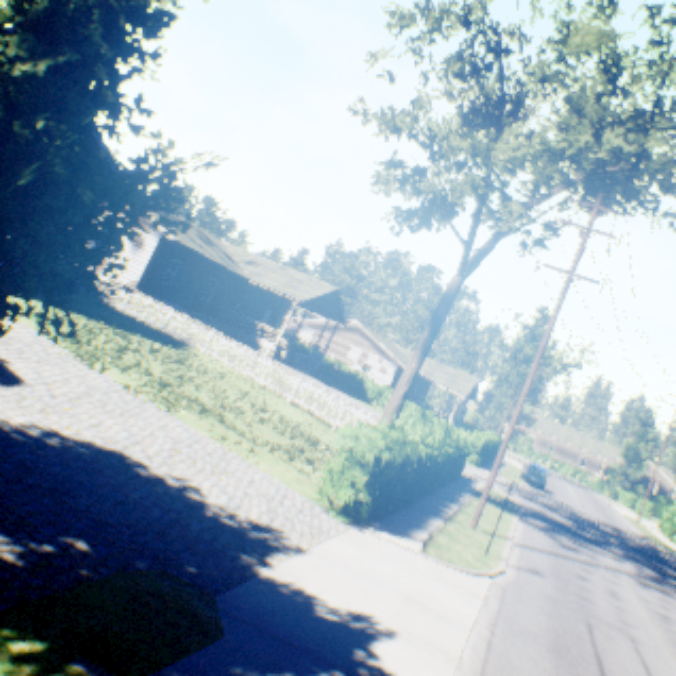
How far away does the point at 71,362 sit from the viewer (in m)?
18.2

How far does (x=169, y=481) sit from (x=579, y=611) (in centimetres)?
1079

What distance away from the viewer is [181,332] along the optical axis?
112 feet

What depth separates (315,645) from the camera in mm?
9276

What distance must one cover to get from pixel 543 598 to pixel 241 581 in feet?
31.2

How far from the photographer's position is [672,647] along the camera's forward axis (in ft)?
57.4

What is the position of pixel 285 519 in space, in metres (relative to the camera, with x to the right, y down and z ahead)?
(-0.93, 3.54, 14.46)

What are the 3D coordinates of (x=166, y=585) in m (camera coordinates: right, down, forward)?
(-2.04, 3.00, 9.29)

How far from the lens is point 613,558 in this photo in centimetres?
2988

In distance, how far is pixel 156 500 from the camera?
12.0m

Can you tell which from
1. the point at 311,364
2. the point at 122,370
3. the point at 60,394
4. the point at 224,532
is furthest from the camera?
the point at 311,364

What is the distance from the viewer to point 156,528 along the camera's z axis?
35.9 feet

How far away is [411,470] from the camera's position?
22.0m

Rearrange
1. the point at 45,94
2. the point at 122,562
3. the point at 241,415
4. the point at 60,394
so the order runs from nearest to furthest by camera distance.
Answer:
the point at 45,94
the point at 122,562
the point at 60,394
the point at 241,415

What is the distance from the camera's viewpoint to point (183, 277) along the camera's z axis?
4359 centimetres

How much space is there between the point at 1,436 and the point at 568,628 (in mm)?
11886

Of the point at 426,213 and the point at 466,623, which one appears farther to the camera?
the point at 426,213

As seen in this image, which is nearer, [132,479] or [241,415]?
[132,479]

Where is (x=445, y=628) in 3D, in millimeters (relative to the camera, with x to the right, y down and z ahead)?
(1884, 4782, 11925)

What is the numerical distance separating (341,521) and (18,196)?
11.7 meters

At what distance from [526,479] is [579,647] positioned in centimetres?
3904

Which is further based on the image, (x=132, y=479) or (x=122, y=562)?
(x=132, y=479)

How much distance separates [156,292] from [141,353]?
17.9 meters
